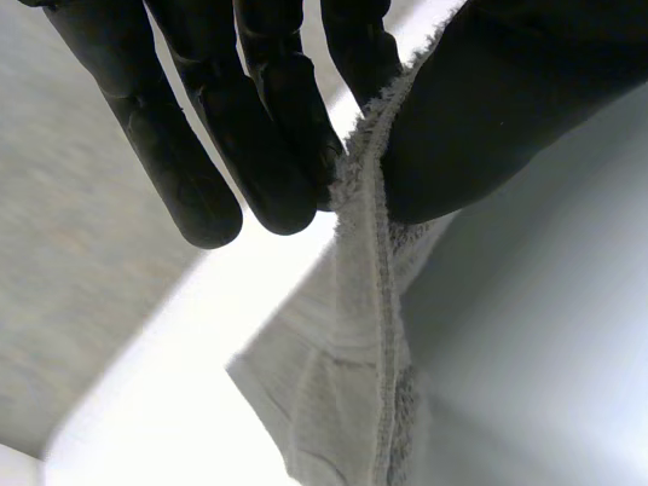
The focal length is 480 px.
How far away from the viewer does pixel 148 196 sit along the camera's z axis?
67.1 centimetres

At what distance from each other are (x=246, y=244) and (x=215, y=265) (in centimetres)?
5.5

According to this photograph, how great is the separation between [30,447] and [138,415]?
21.1 cm

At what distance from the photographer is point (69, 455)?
0.597 meters

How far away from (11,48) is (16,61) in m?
0.014

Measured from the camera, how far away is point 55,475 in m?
0.593

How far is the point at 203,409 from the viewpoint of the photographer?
485 millimetres

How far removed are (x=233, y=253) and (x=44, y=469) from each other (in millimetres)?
367

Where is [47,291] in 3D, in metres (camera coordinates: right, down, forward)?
(-0.362, 0.064, 0.629)

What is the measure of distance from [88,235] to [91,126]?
5.64 inches

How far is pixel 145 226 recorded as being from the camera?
67.6cm

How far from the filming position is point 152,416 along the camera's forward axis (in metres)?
0.534

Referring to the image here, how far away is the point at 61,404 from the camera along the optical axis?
65.7 cm

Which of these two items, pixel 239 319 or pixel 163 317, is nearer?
pixel 239 319

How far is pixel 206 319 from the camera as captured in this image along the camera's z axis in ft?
1.943

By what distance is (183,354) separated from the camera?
1.886 ft

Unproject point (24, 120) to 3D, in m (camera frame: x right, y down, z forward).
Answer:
(-0.366, -0.150, 0.585)

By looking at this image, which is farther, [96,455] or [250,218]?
[250,218]

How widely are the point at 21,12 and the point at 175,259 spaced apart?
35.7 centimetres

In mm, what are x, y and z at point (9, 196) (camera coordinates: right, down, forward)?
(-388, -57, 590)
